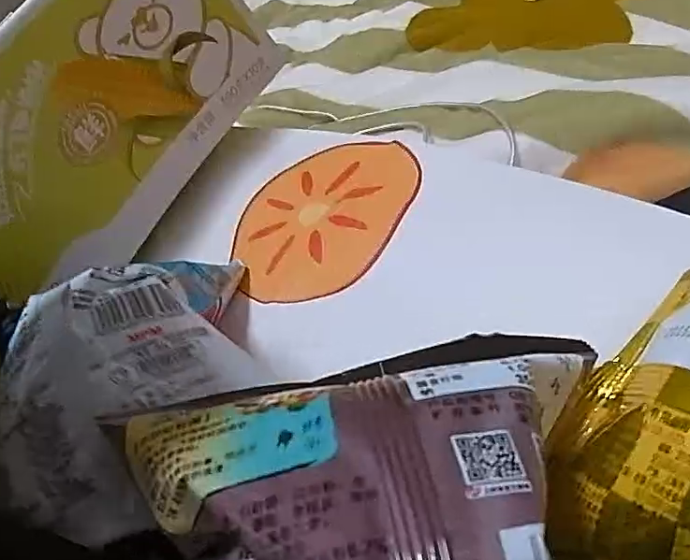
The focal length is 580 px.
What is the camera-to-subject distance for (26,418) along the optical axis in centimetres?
13.0

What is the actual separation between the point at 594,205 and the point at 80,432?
165 millimetres

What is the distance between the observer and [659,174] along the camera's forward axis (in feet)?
1.304

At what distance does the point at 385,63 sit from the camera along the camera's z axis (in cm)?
63.6

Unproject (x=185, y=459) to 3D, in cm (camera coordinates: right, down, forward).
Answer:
(-2.9, 3.0, 9.6)

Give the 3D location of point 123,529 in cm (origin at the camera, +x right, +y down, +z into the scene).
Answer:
(-5.3, 5.4, 11.7)

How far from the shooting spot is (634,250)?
0.159 meters

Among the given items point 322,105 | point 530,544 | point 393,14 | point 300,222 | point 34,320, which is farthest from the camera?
point 393,14

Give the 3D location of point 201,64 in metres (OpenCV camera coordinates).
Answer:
(-0.069, -0.106, 0.258)

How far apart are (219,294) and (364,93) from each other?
1.494 feet

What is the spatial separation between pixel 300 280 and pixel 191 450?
11.9 centimetres

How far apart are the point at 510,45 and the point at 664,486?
560 millimetres

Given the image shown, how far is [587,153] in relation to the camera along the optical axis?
423 millimetres

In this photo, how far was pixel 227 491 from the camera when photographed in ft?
0.290

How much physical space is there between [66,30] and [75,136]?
46mm

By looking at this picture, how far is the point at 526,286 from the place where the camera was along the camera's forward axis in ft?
0.551

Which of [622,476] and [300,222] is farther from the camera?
[300,222]

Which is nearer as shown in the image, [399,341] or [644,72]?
[399,341]

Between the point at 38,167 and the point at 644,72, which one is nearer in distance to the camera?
the point at 38,167

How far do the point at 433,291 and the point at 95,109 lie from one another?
0.162 metres

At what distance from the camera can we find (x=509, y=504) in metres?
0.082

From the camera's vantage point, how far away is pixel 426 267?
0.621 feet

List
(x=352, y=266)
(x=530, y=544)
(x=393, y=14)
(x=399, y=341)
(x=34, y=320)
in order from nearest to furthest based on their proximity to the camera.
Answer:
(x=530, y=544), (x=34, y=320), (x=399, y=341), (x=352, y=266), (x=393, y=14)
